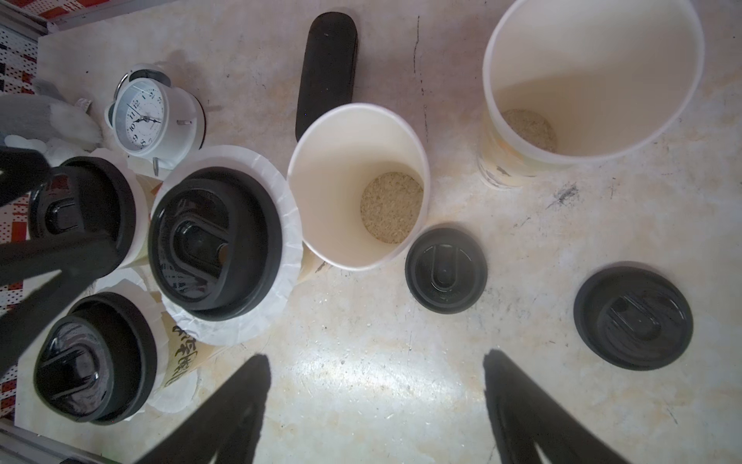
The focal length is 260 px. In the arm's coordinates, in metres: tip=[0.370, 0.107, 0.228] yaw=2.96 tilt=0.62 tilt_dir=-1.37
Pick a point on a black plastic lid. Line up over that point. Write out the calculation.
Black plastic lid: at (83, 198)
Going straight down, the gripper lands at: (422, 298)
Error right in the picture ≈ -0.224 m
Error up in the picture ≈ 0.079 m
Picture right, in the arm's axes = (cos(yaw), sin(yaw)) = (cos(2.96), sin(2.96)) = (-0.984, 0.181)
Picture up, in the arm's axes = (-sin(yaw), cos(yaw)) = (-0.181, -0.984)
Move = error right × picture right + error up × picture up = -0.224 × (-0.984, 0.181) + 0.079 × (-0.181, -0.984) = (0.206, -0.118) m
Goal = tip + move = (0.370, 0.107) + (0.206, -0.118) = (0.576, -0.011) m
Distance to move = √(0.206² + (-0.118)²) = 0.237 m
Lined up before the move (within 0.02 m)? 0.237 ≥ 0.02, so no
